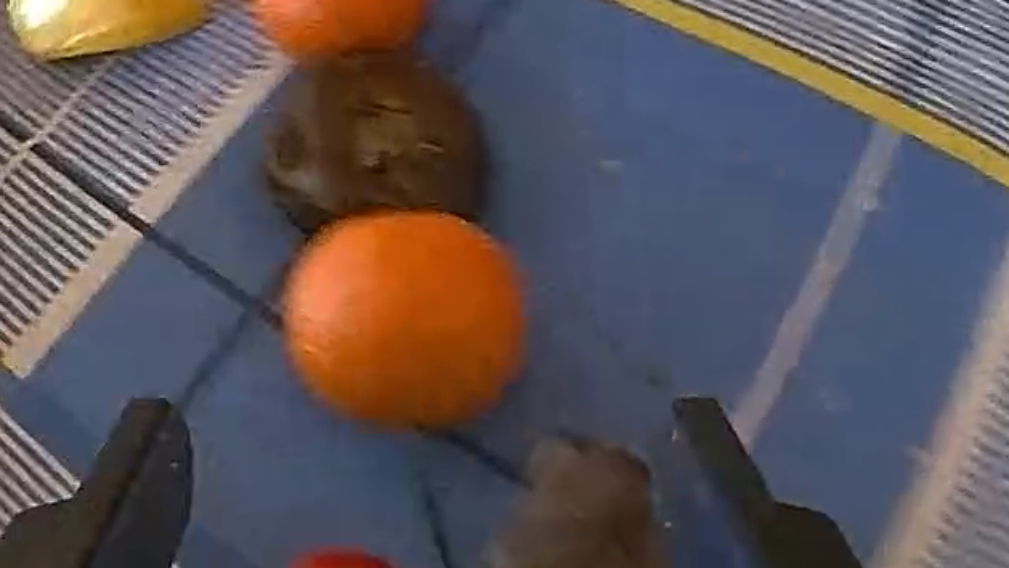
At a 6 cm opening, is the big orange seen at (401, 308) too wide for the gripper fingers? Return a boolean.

false

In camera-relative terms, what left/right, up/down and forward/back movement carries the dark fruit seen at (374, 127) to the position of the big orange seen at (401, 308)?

right 0.6 cm; down 3.0 cm; back 3.4 cm

